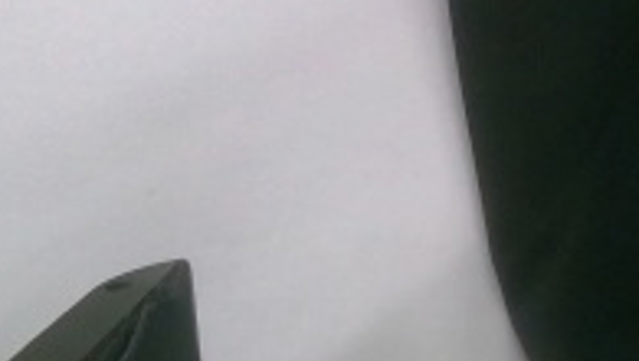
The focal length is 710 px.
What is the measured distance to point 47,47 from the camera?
0.194 meters

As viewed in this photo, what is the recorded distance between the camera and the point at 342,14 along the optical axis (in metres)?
0.209

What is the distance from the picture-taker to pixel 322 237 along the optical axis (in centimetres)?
16.6

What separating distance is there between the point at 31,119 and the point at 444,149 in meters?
0.100

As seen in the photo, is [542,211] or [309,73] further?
[309,73]

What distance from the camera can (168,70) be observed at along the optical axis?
19.2 cm

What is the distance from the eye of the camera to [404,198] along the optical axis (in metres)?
0.173

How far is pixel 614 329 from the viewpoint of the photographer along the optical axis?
0.149 metres

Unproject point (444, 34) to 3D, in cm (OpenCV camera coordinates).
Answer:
(3.6, -4.2, 20.7)

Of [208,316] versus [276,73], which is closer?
[208,316]

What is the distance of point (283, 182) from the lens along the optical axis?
0.174 metres

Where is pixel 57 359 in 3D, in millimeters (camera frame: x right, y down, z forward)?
(-26, 18, 75)

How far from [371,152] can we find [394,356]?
0.055 m

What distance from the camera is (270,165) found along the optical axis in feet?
0.581

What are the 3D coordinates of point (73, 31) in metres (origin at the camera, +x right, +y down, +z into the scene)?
(-0.062, -0.038, 0.197)

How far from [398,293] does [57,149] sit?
0.086 metres

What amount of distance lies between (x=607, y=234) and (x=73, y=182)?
12.4cm

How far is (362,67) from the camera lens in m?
0.198

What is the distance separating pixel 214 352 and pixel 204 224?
3.1 centimetres

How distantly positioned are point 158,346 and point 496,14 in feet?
0.476
